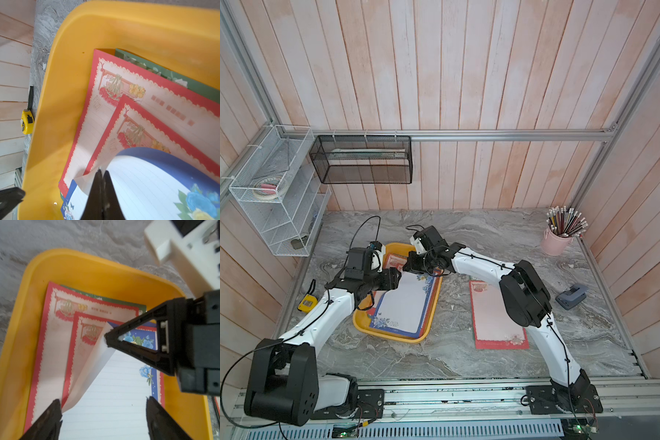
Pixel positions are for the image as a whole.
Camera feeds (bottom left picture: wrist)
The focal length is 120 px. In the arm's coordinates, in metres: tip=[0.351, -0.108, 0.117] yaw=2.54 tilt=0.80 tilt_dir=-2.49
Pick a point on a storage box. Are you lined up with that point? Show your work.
Storage box: at (83, 257)
Going straight down, the gripper lands at: (85, 388)
Gap right in the picture ≈ -0.018 m
Gap up in the picture ≈ 0.156 m
Picture right, in the arm's axes = (cos(yaw), sin(yaw)) = (cos(2.54), sin(2.54)) = (-0.824, 0.566)
Picture up, in the arm's axes = (-sin(yaw), cos(yaw)) = (-0.566, -0.824)
Move = gap right × picture right + gap up × picture up = -0.018 × (-0.824, 0.566) + 0.156 × (-0.566, -0.824) = (-0.073, -0.139) m
Goal = tip + move = (0.351, -0.108) + (-0.073, -0.139) = (0.278, -0.247) m
Distance to move = √((-0.073)² + (-0.139)²) = 0.157 m
Lined up (within 0.02 m)? 0.157 ≥ 0.02, so no
